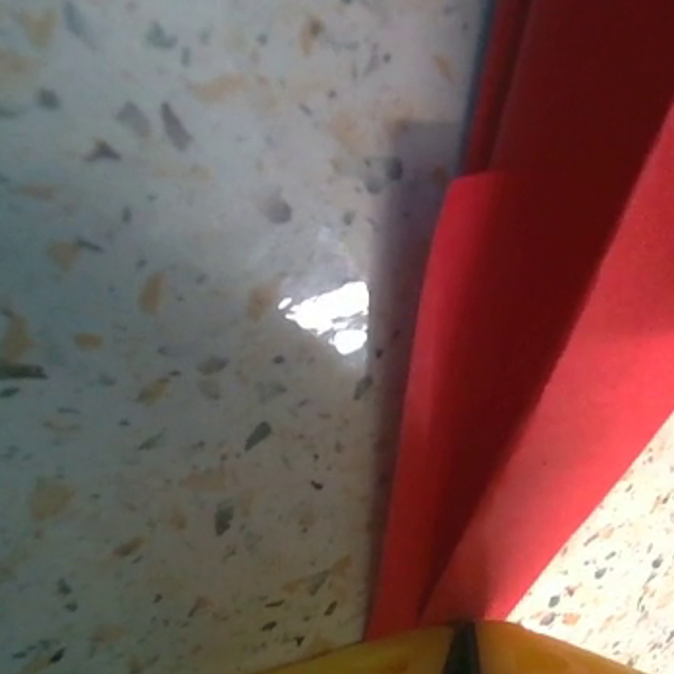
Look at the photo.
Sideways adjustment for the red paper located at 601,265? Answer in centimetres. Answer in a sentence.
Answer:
Centering the tool tip on the red paper located at 601,265 calls for a sideways translation of 1.1 centimetres to the right.
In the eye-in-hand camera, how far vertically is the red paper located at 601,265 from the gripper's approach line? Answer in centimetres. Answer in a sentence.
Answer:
Measured in the wrist cam image, the red paper located at 601,265's vertical distance from the end effector's aim line is 5.4 centimetres up.
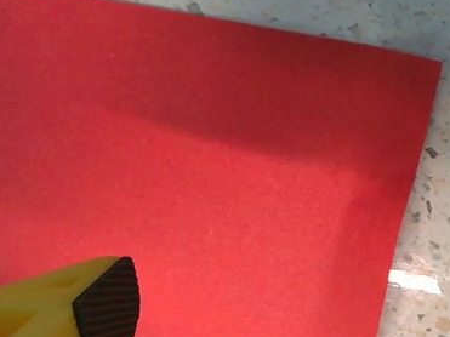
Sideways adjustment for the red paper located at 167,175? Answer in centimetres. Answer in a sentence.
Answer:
Centering the tool tip on the red paper located at 167,175 calls for a sideways translation of 3.5 centimetres to the left.
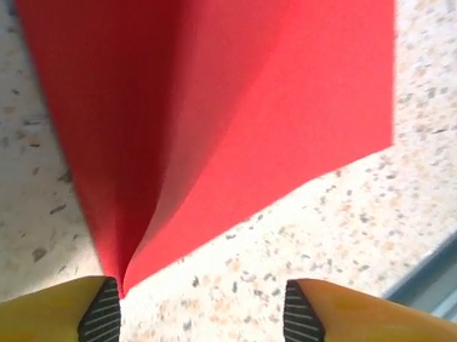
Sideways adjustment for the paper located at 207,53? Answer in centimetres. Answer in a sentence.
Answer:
Centering the tool tip on the paper located at 207,53 calls for a sideways translation of 0.1 centimetres to the right.
